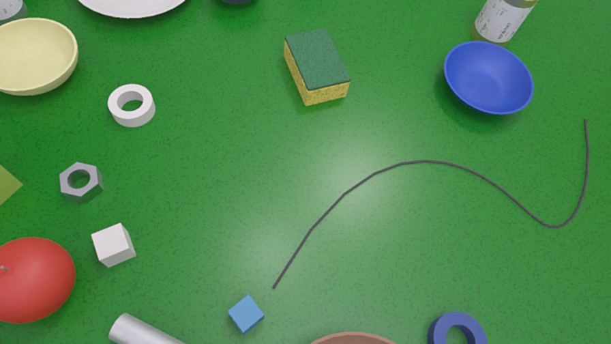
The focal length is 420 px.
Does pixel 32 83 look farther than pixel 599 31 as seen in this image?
No

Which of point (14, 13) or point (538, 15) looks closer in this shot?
point (14, 13)

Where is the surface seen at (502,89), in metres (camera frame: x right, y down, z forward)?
(0.289, -0.122, 0.621)

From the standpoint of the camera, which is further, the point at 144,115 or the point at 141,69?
the point at 141,69

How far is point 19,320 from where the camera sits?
15.10 inches

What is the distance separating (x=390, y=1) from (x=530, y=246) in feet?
1.399

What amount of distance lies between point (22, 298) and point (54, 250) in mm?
49

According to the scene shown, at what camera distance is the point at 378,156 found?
0.552 metres

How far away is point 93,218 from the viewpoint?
47.7cm

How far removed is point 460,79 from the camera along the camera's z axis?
62.1 cm

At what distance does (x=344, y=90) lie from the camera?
0.573 meters

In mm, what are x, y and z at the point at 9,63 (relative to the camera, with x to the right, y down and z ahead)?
(-385, -141, 550)

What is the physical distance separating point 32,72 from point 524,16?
678 mm

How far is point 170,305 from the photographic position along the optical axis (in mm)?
444

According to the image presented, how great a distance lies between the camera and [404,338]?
453 mm

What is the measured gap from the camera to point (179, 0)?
0.611 metres

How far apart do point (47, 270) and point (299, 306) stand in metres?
0.247
